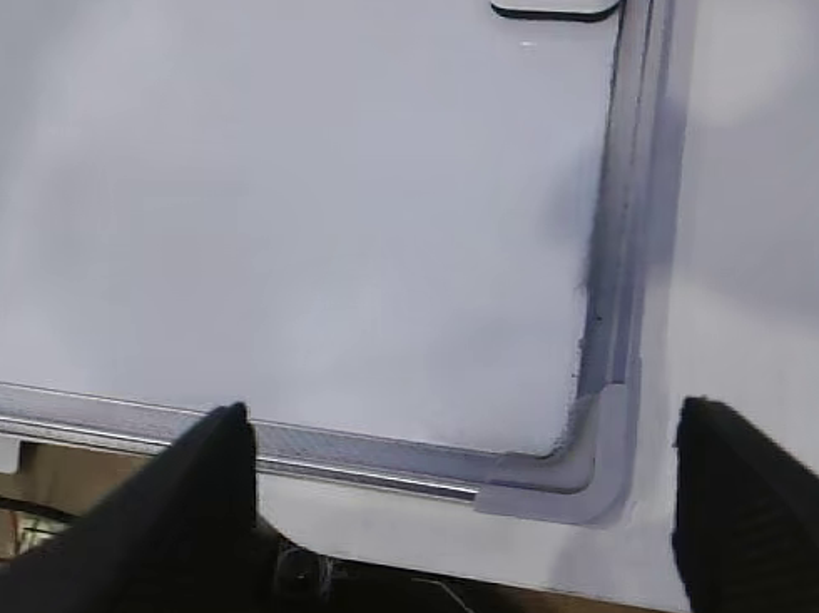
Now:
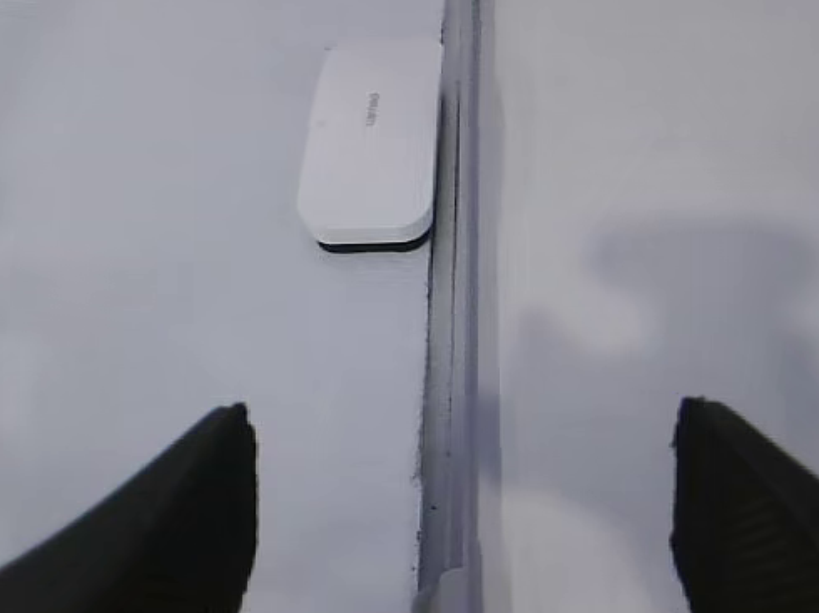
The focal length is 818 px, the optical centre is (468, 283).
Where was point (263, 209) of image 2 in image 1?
out of view
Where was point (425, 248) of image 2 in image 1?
[613, 20]
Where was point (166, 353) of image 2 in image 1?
[330, 119]
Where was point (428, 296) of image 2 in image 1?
[612, 81]
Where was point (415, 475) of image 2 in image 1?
[581, 284]
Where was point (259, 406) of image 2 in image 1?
[424, 189]
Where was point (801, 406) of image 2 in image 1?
out of view
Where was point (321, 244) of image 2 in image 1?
[496, 8]
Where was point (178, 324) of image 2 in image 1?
[341, 88]
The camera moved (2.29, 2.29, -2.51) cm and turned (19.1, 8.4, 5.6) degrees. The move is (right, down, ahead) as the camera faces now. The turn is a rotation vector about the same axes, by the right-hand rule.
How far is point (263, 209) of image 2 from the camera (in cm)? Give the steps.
In image 1: out of view, so can't triangulate
Depth ≈ 39.9 cm
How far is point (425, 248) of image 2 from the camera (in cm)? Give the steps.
In image 1: (613, 20)
Lens distortion: small
Corrected for the turn = (613, 20) rotated by (-19.1, -8.4, -5.6) degrees = (475, 297)
Shift in x = 475 - 425 = 50 px
Pixels from centre = 475 - 468 = 7 px
Depth = (focal length * move right - pixels from centre * move ahead) / shift = (818 * 2.29 - 7 * (-2.51)) / 50 = (1873.22 - (-17.57)) / 50 = 1890.79 / 50 = 37.8 cm
